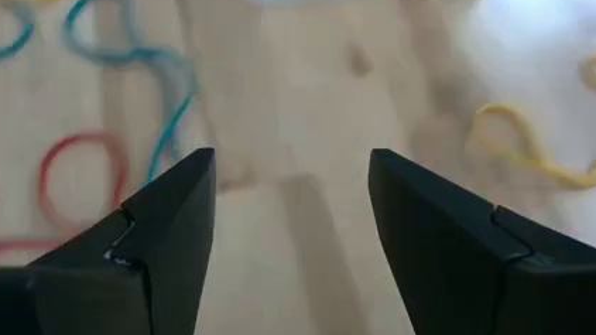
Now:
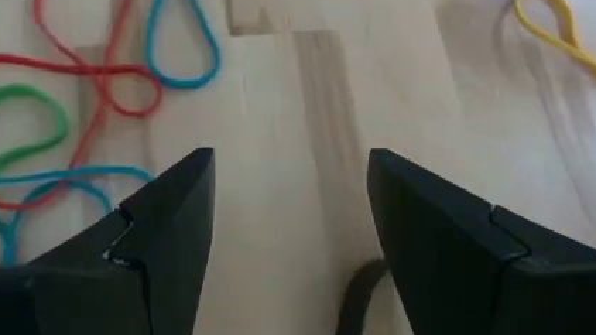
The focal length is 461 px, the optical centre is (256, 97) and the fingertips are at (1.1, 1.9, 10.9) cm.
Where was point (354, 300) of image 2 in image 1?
out of view
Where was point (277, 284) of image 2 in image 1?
out of view
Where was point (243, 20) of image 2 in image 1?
[228, 176]
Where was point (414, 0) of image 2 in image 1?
[382, 131]
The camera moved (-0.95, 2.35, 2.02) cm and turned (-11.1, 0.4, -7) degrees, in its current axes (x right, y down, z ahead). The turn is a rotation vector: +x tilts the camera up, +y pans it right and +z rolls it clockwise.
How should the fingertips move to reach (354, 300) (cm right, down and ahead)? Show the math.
Same point in image 1: out of view, so can't triangulate
Depth by eye: about 15.0 cm
Right of the camera = (x - centre x) * depth / focal length = (354 - 256) * 15.0 / 461 = 3.2 cm
Down from the camera = (y - centre y) * depth / focal length = (300 - 97) * 15.0 / 461 = 6.6 cm
From the fingertips = (right, down, depth) - fingertips = (3.2, 6.6, 15.0) - (1.1, 1.9, 10.9) = (2.1, 4.7, 4.1) cm
Between the fingers? no
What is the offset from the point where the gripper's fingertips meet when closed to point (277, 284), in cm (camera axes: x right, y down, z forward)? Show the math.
Same point in image 1: out of view, so can't triangulate
Depth by eye: about 15.0 cm
Right of the camera = (x - centre x) * depth / focal length = (277 - 256) * 15.0 / 461 = 0.7 cm
Down from the camera = (y - centre y) * depth / focal length = (284 - 97) * 15.0 / 461 = 6.1 cm
From the fingertips = (right, down, depth) - fingertips = (0.7, 6.1, 15.0) - (1.1, 1.9, 10.9) = (-0.4, 4.2, 4.1) cm
Between the fingers? no
